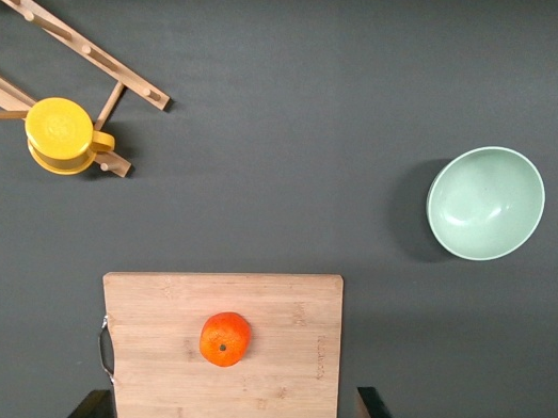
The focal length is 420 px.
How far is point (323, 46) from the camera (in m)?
0.50
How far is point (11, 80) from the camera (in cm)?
52.9
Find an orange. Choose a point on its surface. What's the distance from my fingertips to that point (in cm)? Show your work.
Where the fingertips would meet: pixel (236, 415), depth ≈ 16.4 cm
Orange: pixel (227, 334), depth ≈ 52.6 cm
Ahead = object depth − fingertip depth = 52.6 − 16.4 = 36.2 cm
Right of the fingertips ≈ -3.4 cm
Down from the fingertips ≈ 3.3 cm
Total distance = √(ahead² + right² + down²) = √(36.2² + (-3.4)² + 3.3²) = 36.5 cm
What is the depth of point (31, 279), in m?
0.59
